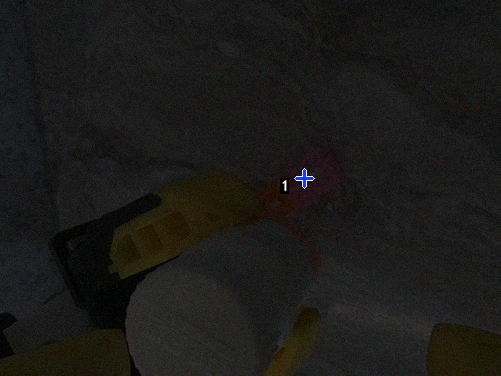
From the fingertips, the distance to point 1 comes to 12 inches.
